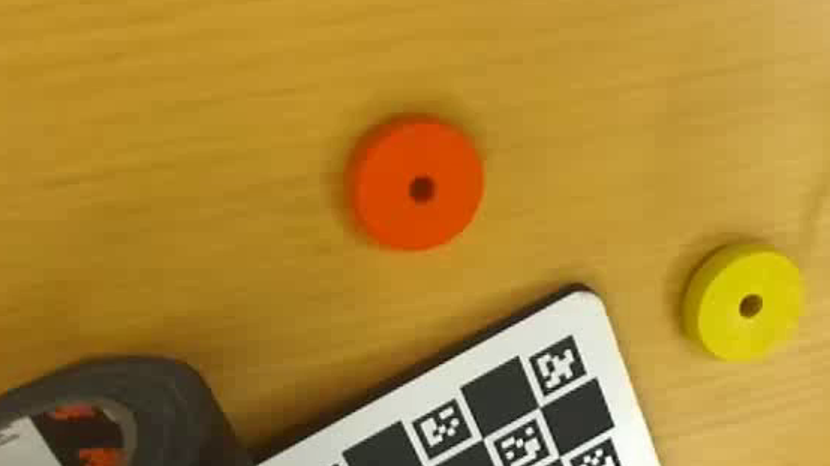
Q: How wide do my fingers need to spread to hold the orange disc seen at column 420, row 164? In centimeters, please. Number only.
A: 3.6
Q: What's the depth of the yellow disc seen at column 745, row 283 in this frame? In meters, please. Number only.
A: 0.329
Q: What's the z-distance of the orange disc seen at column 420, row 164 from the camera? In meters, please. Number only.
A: 0.294
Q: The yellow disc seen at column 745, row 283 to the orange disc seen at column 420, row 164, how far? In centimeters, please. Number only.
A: 10.9
